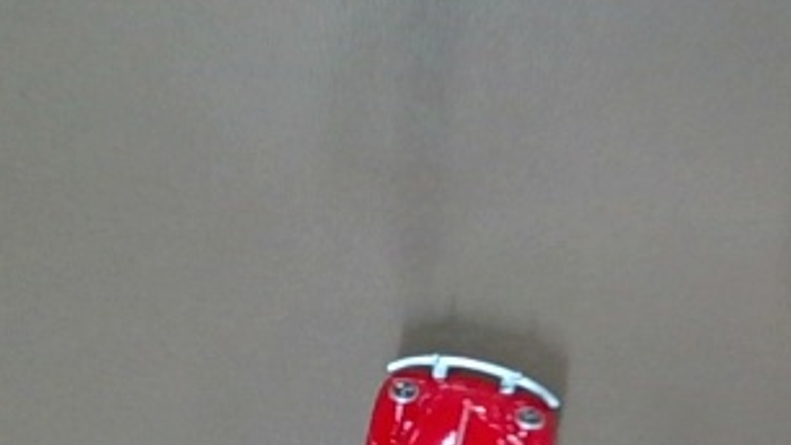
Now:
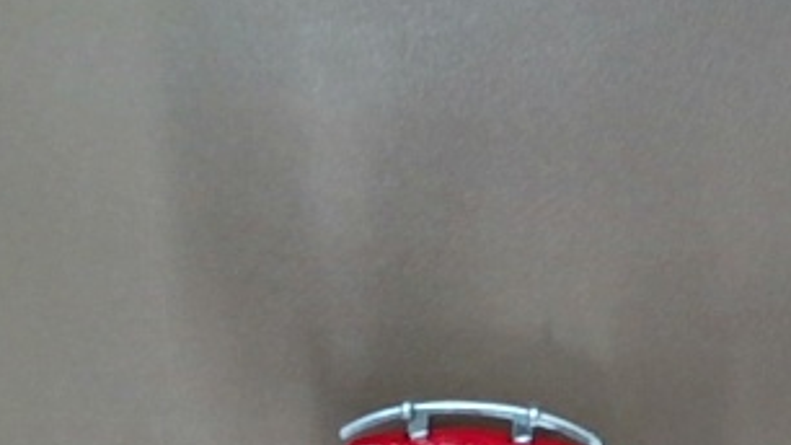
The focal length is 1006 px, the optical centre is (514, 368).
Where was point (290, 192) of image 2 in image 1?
[358, 205]
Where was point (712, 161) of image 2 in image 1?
[641, 225]
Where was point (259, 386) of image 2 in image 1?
[318, 332]
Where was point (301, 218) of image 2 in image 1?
[362, 223]
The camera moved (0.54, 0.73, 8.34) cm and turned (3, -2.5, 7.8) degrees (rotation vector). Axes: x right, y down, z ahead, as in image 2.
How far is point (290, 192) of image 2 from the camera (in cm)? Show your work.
In image 1: (358, 205)
Lens distortion: small
Corrected for the turn = (358, 205) rotated by (-3, 2.5, -7.8) degrees = (387, 279)
Disparity in x = 387 - 290 = 97 px
Pixels from centre = 387 - 514 = -127 px
Depth = (focal length · move right - pixels from centre · move ahead) / disparity = (1006 · 0.54 - (-127) · 8.34) / 97 = (543.24 - (-1059.18)) / 97 = 1602.42 / 97 = 16.5 cm
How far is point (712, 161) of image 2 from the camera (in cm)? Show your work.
In image 1: (641, 225)
Lens distortion: small
Corrected for the turn = (641, 225) rotated by (-3, 2.5, -7.8) degrees = (668, 259)
Disparity in y = 259 - 161 = 98 px
Pixels from centre = 259 - 368 = -109 px
Depth = (focal length · move down - pixels from centre · move ahead) / disparity = (1006 · 0.73 - (-109) · 8.34) / 98 = (734.38 - (-909.06)) / 98 = 1643.44 / 98 = 16.8 cm
